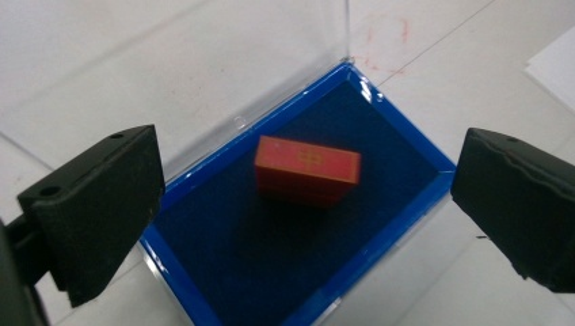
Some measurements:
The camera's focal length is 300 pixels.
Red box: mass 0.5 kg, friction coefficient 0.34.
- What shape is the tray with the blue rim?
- Rectangular
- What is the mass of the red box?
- The mass of the red box is given as 0.5 kg.
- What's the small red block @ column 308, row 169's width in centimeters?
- 3.7 cm
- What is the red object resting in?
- The blue tray
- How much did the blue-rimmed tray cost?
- The photo doesn't show what the tray cost, so I can't tell.
